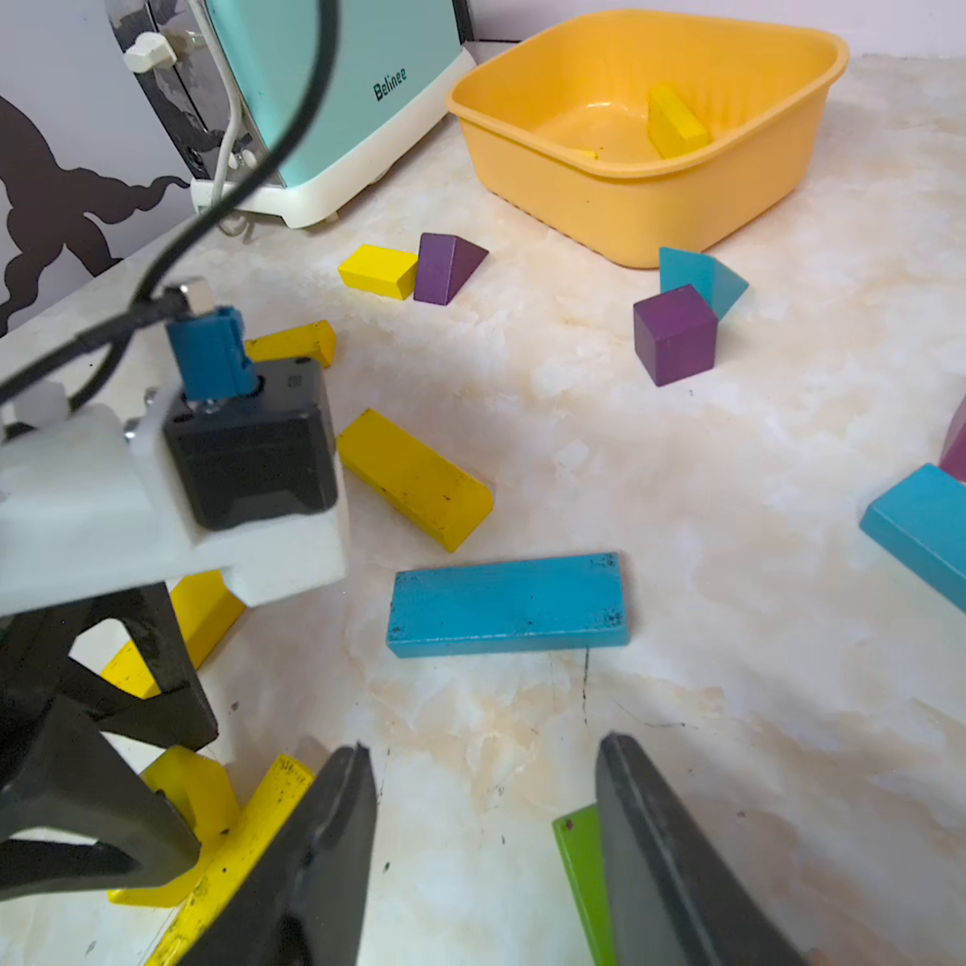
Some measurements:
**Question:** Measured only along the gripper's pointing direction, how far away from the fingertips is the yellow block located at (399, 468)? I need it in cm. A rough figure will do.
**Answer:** 17

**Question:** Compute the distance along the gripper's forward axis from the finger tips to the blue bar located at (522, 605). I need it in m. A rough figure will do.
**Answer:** 0.10

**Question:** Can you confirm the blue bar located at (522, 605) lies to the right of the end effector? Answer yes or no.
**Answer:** yes

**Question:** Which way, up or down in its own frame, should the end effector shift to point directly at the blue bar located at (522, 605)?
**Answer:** down

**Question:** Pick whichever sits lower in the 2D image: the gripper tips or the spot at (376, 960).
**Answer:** the spot at (376, 960)

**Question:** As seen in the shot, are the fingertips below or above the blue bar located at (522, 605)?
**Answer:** below

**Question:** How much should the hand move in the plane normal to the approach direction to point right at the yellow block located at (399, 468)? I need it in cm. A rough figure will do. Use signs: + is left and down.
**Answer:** (4, 3)

